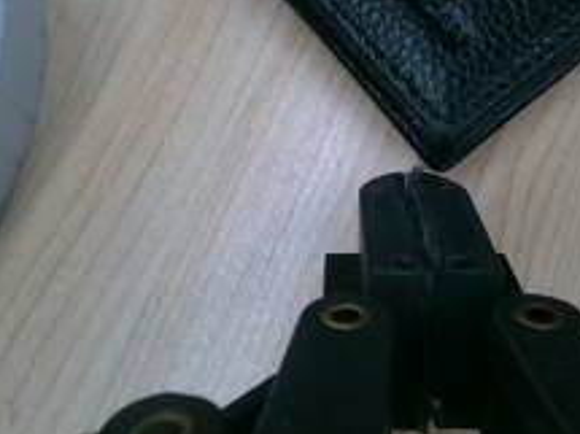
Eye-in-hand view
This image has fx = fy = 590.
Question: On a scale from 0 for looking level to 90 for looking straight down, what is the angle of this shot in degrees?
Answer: 76

